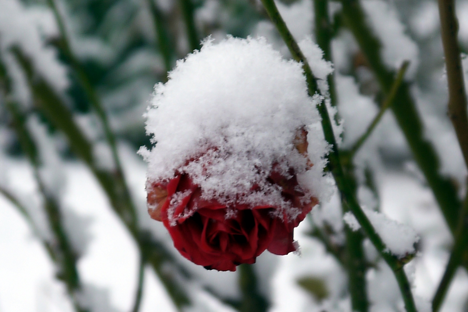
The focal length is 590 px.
Which is closer: the red rose at <227, 223>, point <337, 7>? Answer: The red rose at <227, 223>
I need to know which of point <217, 149> and the green rose stem at <382, 109> is farther from the camera. Answer: The green rose stem at <382, 109>
What depth would a depth sensor at the camera report for point <353, 16>? Answer: About 372mm
How much distance lies between the red rose at <227, 223> and the green rose stem at <382, 109>, point to point? Answer: About 109mm
